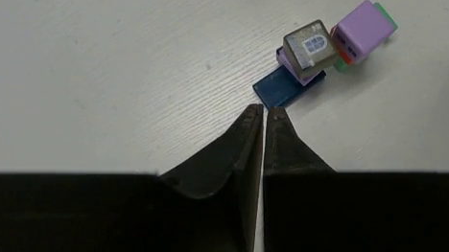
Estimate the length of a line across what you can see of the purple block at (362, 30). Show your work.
Real size ~ 3.0 cm
Endpoints: (347, 14), (376, 46)
Apparent size = sqrt((376 - 347)**2 + (46 - 14)**2) = 43 px
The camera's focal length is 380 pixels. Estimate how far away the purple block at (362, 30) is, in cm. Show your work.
Distance from the camera = focal length * real size / apparent size = 380 * 3.0 / 43 = 26.5 cm
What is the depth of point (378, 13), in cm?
26.1
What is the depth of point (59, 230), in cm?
3.1
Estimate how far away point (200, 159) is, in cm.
9.0
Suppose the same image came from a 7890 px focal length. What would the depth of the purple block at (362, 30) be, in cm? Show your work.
Distance from the camera = focal length * real size / apparent size = 7890 * 3.0 / 43 = 550.5 cm
